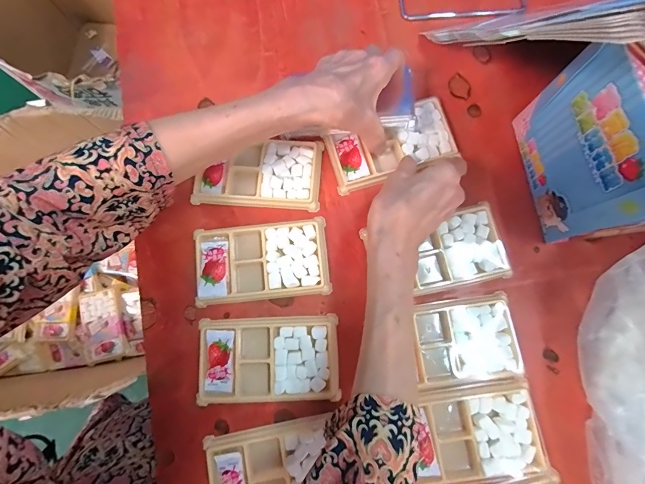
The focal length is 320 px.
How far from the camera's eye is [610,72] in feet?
0.790

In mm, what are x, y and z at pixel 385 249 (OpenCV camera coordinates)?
(49, 6, 250)

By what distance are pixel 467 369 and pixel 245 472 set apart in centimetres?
22.6

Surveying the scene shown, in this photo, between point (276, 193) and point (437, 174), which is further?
point (276, 193)

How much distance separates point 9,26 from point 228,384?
151.9 centimetres

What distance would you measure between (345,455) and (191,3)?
517mm

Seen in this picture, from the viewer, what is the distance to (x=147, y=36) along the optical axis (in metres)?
0.396

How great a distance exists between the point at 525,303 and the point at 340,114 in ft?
0.857

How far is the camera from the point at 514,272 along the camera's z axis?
0.337 metres

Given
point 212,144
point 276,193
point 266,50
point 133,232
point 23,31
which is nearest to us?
point 212,144

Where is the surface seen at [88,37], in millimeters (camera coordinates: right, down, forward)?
(-888, -778, 1227)

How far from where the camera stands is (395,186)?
27.4cm

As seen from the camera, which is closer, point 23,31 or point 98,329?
point 98,329

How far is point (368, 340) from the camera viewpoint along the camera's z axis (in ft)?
0.771

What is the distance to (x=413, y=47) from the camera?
1.268 feet

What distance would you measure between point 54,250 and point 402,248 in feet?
0.828

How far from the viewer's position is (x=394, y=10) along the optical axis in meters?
0.396

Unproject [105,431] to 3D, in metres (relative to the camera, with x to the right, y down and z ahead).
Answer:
(-0.253, 0.221, 0.377)

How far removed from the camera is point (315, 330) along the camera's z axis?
0.314m

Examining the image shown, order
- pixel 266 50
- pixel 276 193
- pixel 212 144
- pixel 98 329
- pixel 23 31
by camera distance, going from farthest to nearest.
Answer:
1. pixel 23 31
2. pixel 98 329
3. pixel 266 50
4. pixel 276 193
5. pixel 212 144

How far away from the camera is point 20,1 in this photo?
1072 millimetres

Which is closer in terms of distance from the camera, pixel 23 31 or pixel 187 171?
pixel 187 171

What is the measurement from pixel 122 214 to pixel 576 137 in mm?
390
